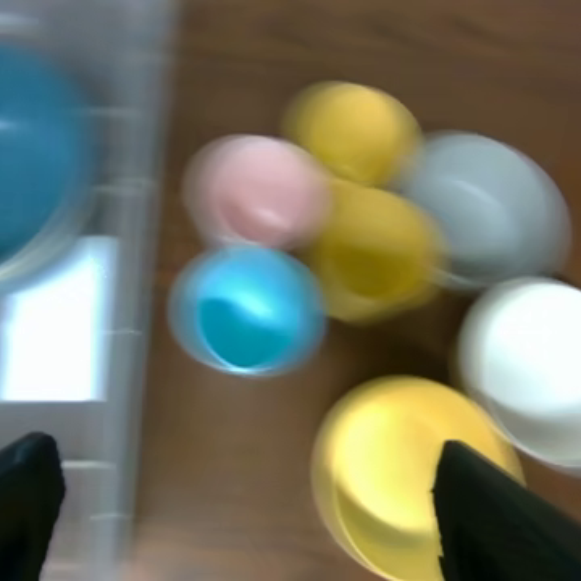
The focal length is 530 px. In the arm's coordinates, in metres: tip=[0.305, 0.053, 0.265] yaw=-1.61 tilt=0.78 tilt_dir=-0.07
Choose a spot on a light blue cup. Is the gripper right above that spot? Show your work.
Light blue cup: pixel (247, 312)
Where the gripper would land: (232, 481)
Gap right in the image ≈ 0.008 m
Gap up in the image ≈ 0.102 m
Image right, in the arm's axes = (cos(yaw), sin(yaw)) = (cos(-1.61), sin(-1.61)) = (-0.039, -0.999)
Image up, in the arm's axes = (-sin(yaw), cos(yaw)) = (0.999, -0.039)
Move = gap right · image right + gap up · image up = 0.008 · (-0.039, -0.999) + 0.102 · (0.999, -0.039) = (0.102, -0.012) m
Goal = tip + move = (0.305, 0.053) + (0.102, -0.012) = (0.407, 0.041) m
Distance to move = √(0.102² + (-0.012)²) = 0.103 m
Lined up (within 0.02 m)? 0.103 ≥ 0.02, so no
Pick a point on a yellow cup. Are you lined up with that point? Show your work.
Yellow cup: pixel (391, 425)
Where the gripper would land: (232, 481)
Gap right in the image ≈ 0.112 m
Gap up in the image ≈ 0.037 m
Image right, in the arm's axes = (cos(yaw), sin(yaw)) = (cos(-1.61), sin(-1.61)) = (-0.039, -0.999)
Image up, in the arm's axes = (-sin(yaw), cos(yaw)) = (0.999, -0.039)
Move = gap right · image right + gap up · image up = 0.112 · (-0.039, -0.999) + 0.037 · (0.999, -0.039) = (0.033, -0.113) m
Goal = tip + move = (0.305, 0.053) + (0.033, -0.113) = (0.338, -0.060) m
Distance to move = √(0.033² + (-0.113)²) = 0.118 m
Lined up (within 0.02 m)? 0.118 ≥ 0.02, so no
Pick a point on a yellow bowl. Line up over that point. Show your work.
Yellow bowl: pixel (351, 123)
Where the gripper would land: (232, 481)
Gap right in the image ≈ 0.082 m
Gap up in the image ≈ 0.238 m
Image right, in the arm's axes = (cos(yaw), sin(yaw)) = (cos(-1.61), sin(-1.61)) = (-0.039, -0.999)
Image up, in the arm's axes = (-sin(yaw), cos(yaw)) = (0.999, -0.039)
Move = gap right · image right + gap up · image up = 0.082 · (-0.039, -0.999) + 0.238 · (0.999, -0.039) = (0.235, -0.091) m
Goal = tip + move = (0.305, 0.053) + (0.235, -0.091) = (0.540, -0.038) m
Distance to move = √(0.235² + (-0.091)²) = 0.252 m
Lined up before moving (within 0.02 m)? 0.252 ≥ 0.02, so no
